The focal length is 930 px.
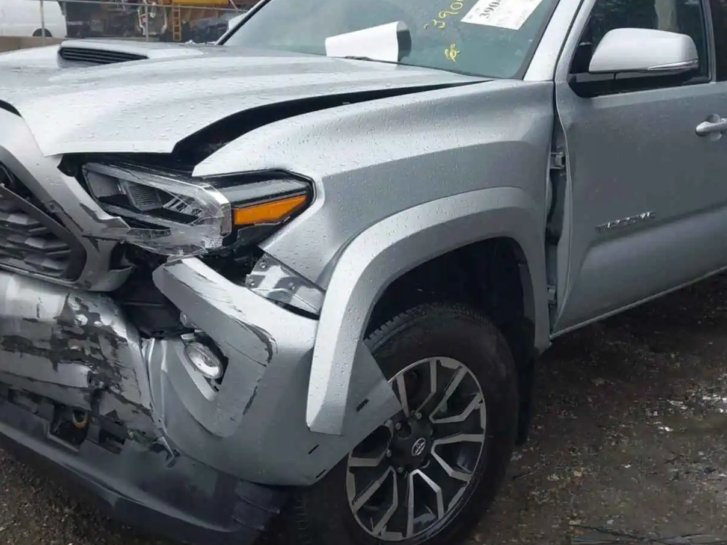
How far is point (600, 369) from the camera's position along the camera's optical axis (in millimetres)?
4513

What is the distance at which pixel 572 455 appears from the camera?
3644mm

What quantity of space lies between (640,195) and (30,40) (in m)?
20.6

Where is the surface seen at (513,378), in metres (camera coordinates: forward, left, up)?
(2.86, -0.46, -0.32)

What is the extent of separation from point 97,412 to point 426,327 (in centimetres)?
87

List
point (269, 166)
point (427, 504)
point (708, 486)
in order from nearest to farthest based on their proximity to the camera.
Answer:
point (269, 166), point (427, 504), point (708, 486)

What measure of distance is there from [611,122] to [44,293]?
6.39ft

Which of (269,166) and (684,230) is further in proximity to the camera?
(684,230)

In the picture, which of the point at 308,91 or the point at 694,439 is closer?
the point at 308,91

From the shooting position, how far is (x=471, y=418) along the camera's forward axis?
2754mm

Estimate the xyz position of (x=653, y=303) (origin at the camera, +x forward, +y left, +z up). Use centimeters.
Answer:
(557, -174, -18)

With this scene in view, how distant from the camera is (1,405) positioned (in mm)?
2695

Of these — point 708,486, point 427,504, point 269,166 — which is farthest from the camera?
point 708,486

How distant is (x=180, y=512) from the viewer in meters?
2.33

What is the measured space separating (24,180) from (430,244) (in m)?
1.01

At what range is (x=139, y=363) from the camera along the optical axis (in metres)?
2.20

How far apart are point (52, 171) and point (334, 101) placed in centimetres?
79

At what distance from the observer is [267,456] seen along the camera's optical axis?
2203 millimetres

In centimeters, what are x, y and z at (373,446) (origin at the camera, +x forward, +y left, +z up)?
(257, -3, -47)

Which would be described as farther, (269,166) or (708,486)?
(708,486)

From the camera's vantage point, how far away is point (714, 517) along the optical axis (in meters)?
3.22

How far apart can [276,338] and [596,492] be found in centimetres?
175

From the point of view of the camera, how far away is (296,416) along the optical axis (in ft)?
7.13
